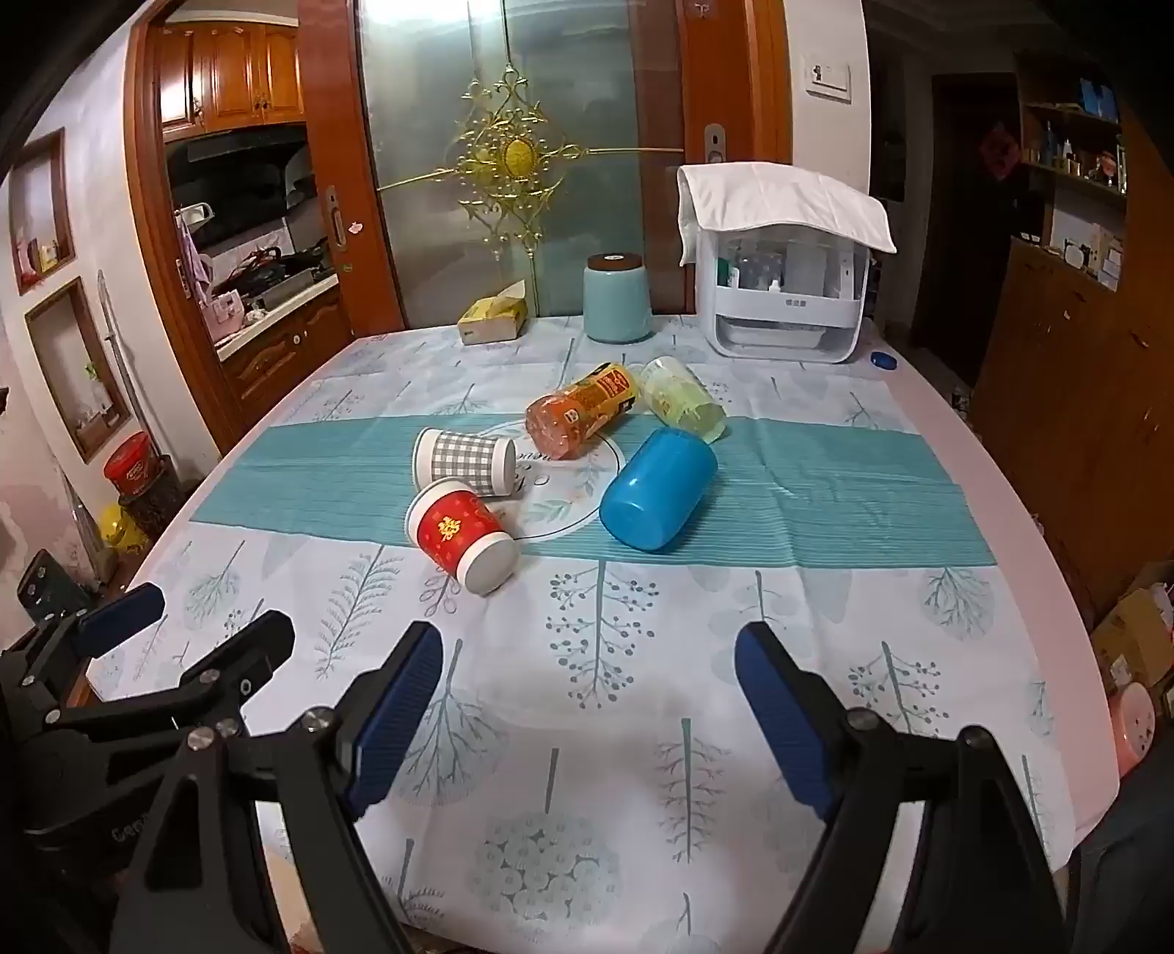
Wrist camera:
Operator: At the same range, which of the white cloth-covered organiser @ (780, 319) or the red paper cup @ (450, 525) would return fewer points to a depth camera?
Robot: The red paper cup
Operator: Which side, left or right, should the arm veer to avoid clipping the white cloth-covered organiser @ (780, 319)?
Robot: Left
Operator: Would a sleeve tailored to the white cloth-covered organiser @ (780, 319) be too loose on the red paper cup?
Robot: Yes
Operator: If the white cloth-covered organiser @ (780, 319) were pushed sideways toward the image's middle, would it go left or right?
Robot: Left
